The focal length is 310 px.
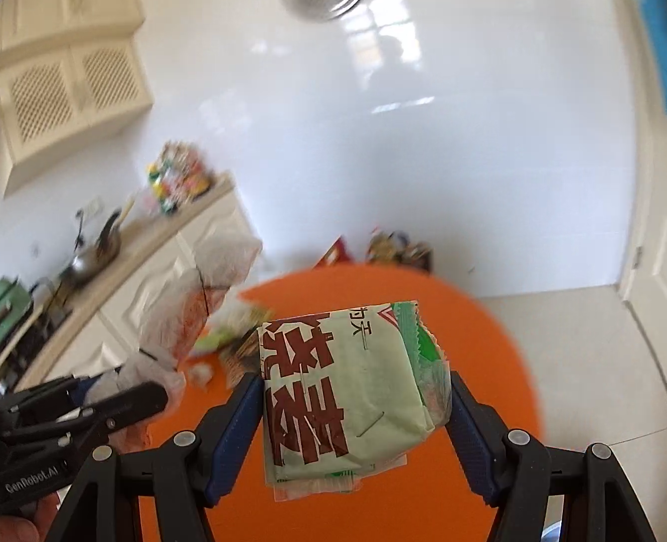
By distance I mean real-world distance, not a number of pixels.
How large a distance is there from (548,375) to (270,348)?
1.193m

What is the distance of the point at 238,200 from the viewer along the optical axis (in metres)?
1.376

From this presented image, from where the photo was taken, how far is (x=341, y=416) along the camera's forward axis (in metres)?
0.092

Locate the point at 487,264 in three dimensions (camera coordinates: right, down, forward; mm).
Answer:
(682, -39, 1253)

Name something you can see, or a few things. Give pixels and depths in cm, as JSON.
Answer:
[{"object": "folded green packet", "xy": [346, 392], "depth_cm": 9.6}]

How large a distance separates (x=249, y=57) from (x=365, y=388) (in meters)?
1.315

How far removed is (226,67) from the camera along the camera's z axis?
1022 millimetres

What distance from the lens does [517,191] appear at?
40.69 inches

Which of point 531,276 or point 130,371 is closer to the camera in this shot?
point 130,371

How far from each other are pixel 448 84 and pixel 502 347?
98.7 cm

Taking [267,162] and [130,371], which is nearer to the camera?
[130,371]

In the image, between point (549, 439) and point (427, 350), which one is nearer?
point (427, 350)

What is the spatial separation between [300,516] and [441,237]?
47.43 inches

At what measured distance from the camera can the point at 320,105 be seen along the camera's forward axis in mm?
1061

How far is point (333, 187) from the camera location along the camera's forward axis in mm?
1246

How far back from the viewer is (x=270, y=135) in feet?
3.846

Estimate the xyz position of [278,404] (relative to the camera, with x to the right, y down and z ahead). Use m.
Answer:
(-0.019, 0.046, 0.098)

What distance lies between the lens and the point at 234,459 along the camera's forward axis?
74mm
